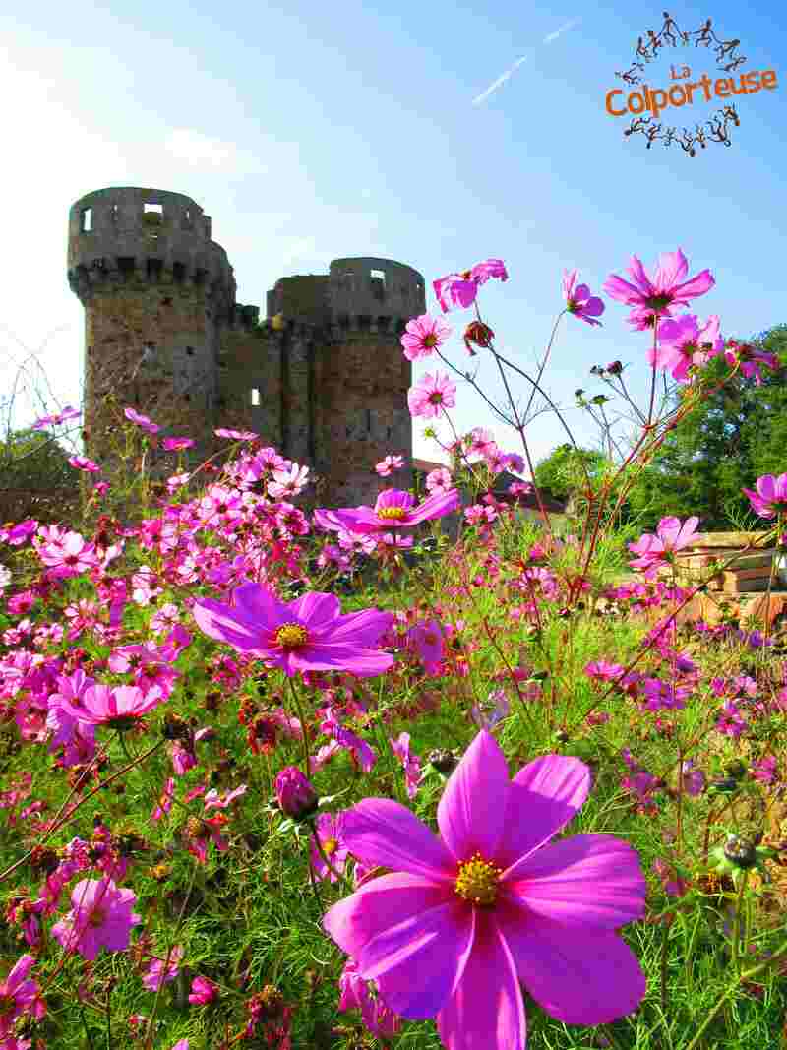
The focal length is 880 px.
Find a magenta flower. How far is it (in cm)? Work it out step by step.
Pixel: (297, 631)
Edges: (192, 610), (392, 656)
Apparent size = sqrt((392 - 192)^2 + (656 - 610)^2) = 205 px
Real size ≈ 7.5 cm
Depth = focal length * real size / apparent size = 880 * 7.5 / 205 = 32.2 cm
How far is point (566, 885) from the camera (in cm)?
29.7
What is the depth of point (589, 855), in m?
0.298
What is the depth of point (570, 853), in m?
0.299
